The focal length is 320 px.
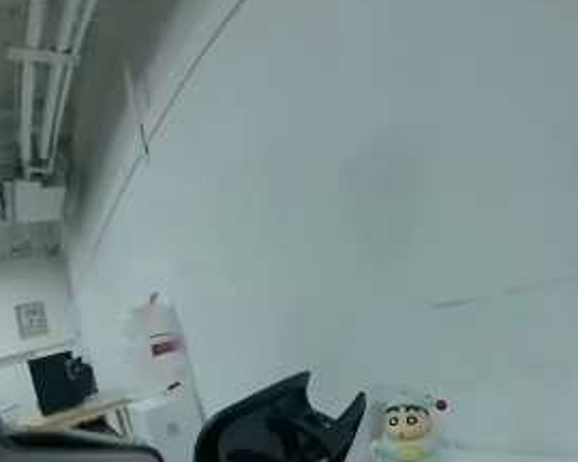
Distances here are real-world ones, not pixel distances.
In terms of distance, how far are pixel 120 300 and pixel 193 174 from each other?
1.45 m

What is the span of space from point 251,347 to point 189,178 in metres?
0.72

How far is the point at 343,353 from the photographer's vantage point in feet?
2.52

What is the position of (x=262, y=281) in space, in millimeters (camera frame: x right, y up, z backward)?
(-83, -153, -998)

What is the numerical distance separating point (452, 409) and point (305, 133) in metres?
0.74

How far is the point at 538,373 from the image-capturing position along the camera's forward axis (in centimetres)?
45.6

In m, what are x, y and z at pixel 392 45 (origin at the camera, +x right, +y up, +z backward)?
(0.218, 0.403, -0.676)

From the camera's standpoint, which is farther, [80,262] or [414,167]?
[80,262]

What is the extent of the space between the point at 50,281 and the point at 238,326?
15.148 ft

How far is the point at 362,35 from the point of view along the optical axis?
0.73 metres

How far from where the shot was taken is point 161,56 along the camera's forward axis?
1.59m

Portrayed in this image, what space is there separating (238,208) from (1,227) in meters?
3.95

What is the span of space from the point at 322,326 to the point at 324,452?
413mm

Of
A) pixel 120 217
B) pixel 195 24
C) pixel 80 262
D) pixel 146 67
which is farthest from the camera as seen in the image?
pixel 80 262

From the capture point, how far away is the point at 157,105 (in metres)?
1.51

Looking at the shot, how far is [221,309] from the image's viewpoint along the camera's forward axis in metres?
1.17

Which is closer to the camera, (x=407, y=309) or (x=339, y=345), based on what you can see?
(x=407, y=309)

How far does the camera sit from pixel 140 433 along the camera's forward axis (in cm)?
124.6

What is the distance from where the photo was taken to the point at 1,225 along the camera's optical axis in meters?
3.18

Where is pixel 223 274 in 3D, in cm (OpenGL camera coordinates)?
(-23.6, -15.3, -115.4)

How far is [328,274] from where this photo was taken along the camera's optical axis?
80.8 centimetres

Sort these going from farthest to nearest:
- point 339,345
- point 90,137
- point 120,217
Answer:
1. point 90,137
2. point 120,217
3. point 339,345

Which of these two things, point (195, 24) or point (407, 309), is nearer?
point (407, 309)
